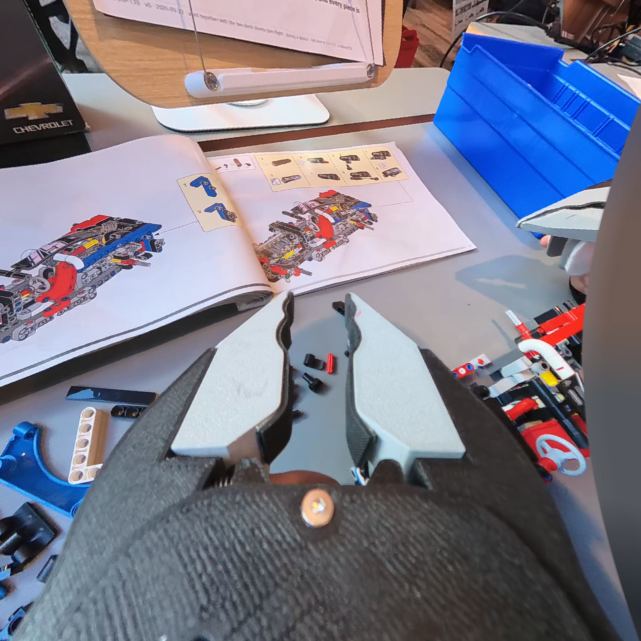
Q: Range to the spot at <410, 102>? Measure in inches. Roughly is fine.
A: 18 in
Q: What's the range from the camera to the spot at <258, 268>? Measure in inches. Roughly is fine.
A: 8 in
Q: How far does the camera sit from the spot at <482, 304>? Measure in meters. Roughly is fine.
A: 0.27 m
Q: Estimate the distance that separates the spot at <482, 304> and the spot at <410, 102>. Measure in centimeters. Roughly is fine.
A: 41 cm
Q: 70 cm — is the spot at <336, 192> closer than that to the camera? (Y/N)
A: Y
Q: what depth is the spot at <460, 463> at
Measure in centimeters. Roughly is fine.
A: 6 cm
